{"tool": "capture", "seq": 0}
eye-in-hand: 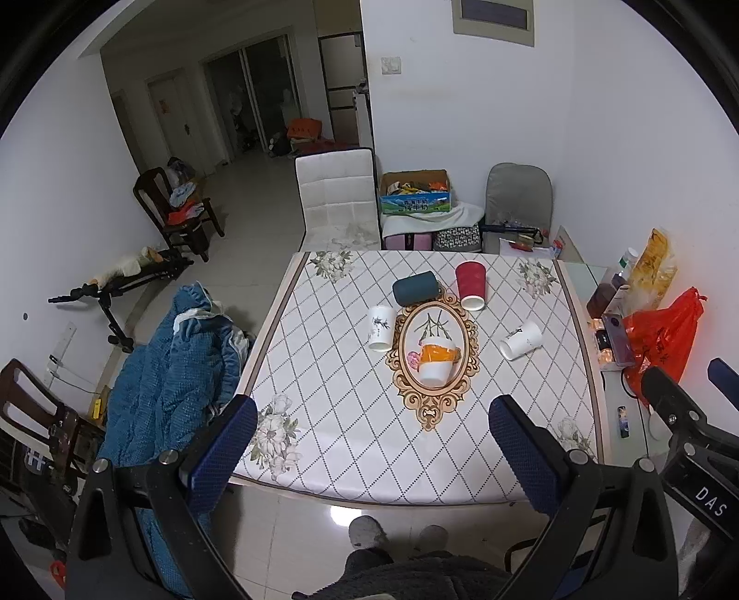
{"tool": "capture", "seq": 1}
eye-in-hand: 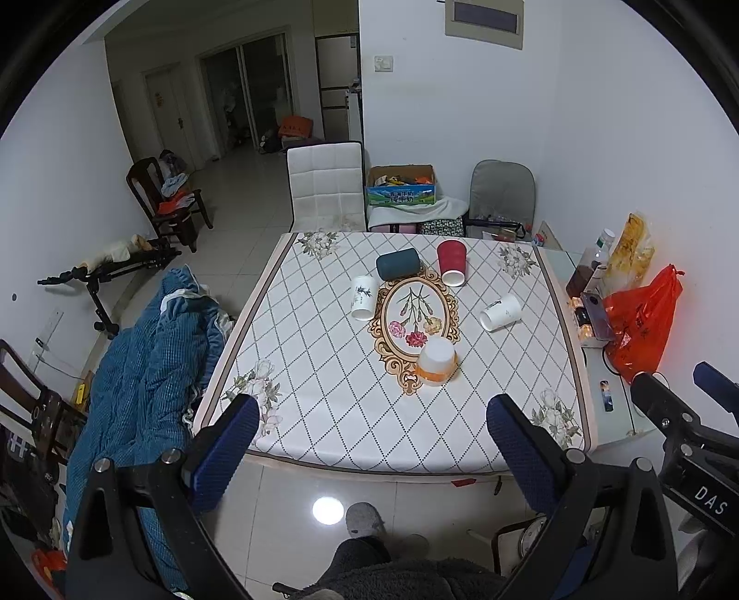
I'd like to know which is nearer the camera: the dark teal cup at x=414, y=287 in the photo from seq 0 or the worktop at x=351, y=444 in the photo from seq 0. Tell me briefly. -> The worktop is closest.
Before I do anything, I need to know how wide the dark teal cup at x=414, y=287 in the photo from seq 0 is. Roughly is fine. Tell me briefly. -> Looks like 7 centimetres.
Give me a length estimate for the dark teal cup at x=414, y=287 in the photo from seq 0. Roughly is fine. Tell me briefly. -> 12 centimetres, roughly.
